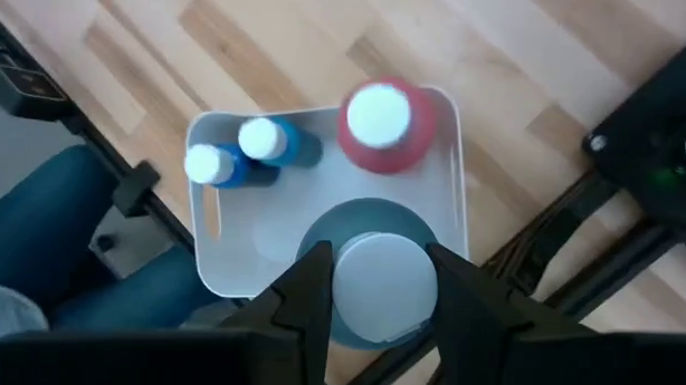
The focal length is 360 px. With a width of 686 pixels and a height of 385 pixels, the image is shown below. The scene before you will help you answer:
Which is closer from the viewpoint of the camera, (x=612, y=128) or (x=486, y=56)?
(x=612, y=128)

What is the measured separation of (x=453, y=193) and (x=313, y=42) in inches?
7.25

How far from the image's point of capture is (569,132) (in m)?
0.290

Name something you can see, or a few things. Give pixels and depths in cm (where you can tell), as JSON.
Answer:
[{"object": "white tray", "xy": [451, 194]}, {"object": "teal bottle", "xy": [373, 286], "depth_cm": 9.1}]

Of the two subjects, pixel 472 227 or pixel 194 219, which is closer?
pixel 194 219

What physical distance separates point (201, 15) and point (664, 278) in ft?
1.496

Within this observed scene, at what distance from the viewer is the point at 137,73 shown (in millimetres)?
373

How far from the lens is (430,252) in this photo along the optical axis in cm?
9.7

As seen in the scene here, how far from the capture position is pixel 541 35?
0.292 m

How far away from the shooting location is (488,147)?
0.304 m

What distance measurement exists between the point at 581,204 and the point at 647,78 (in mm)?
110

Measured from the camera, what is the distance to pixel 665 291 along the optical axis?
270 mm

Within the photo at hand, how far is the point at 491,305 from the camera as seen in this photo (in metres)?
0.066

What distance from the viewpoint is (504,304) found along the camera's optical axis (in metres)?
0.067

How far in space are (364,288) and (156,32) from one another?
1.260 ft

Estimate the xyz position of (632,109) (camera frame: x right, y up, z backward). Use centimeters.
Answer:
(21.0, 6.0, -26.0)

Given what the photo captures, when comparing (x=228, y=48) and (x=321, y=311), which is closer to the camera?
(x=321, y=311)

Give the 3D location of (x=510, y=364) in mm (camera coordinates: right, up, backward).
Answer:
(27, -28, -58)
